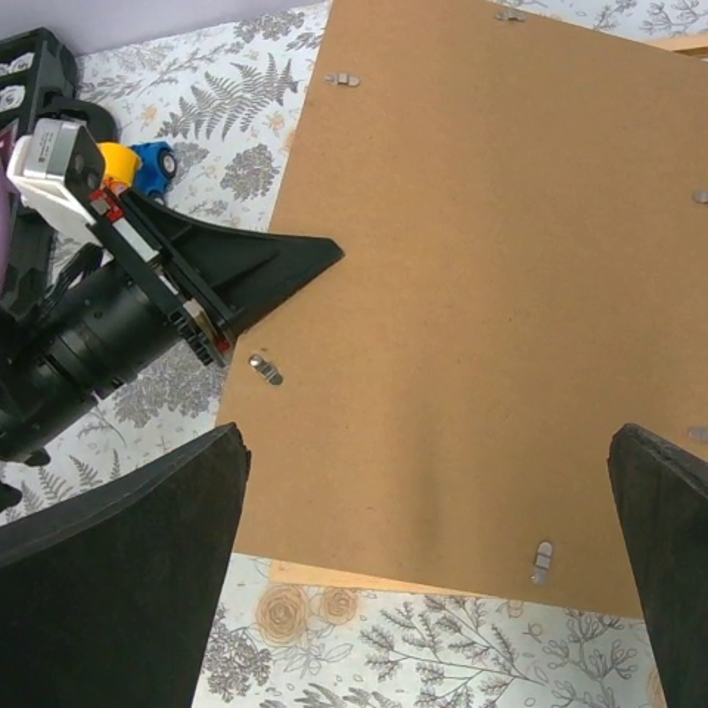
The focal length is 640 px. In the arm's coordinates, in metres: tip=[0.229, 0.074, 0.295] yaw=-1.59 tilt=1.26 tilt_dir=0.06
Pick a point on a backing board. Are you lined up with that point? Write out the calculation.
Backing board: at (512, 325)
Spot straight below the gripper: (522, 536)
Error right in the image ≈ 0.001 m
Error up in the image ≈ 0.118 m
Image right, in the arm's axes = (cos(yaw), sin(yaw)) = (cos(-1.59), sin(-1.59)) = (-0.019, -1.000)
Image up, in the arm's axes = (-sin(yaw), cos(yaw)) = (1.000, -0.019)
Move = error right * image right + error up * image up = 0.001 * (-0.019, -1.000) + 0.118 * (1.000, -0.019) = (0.118, -0.003) m
New position = tip + move = (0.229, 0.074) + (0.118, -0.003) = (0.347, 0.071) m
Length of the move = sqrt(0.118^2 + (-0.003)^2) = 0.118 m
Lined up (within 0.02 m)? 0.118 >= 0.02, so no
